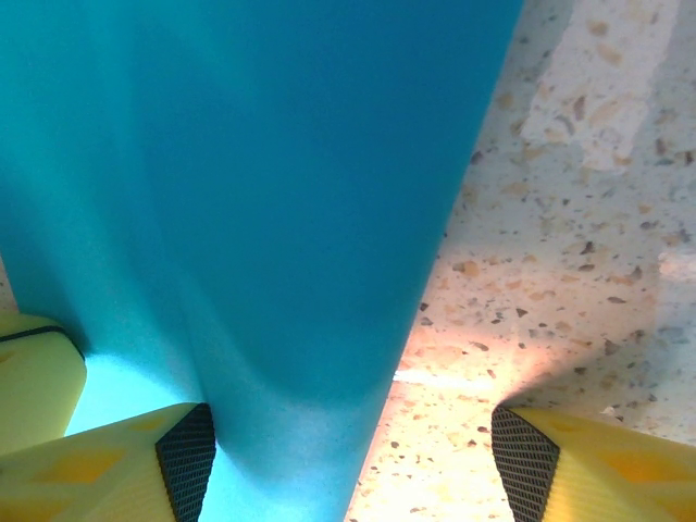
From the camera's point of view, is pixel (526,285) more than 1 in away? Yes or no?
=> Yes.
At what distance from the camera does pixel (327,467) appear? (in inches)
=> Roughly 4.2 in.
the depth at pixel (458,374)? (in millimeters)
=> Roughly 86 mm.
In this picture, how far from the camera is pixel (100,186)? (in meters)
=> Roughly 0.075 m.
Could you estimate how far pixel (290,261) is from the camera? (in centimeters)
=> Roughly 7.6 cm.
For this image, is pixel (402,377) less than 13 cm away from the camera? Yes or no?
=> Yes.
